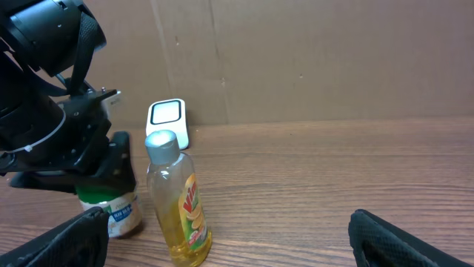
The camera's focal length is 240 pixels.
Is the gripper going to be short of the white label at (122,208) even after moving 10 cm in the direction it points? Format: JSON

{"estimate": true}

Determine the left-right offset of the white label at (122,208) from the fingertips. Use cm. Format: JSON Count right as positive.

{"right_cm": -14.4}

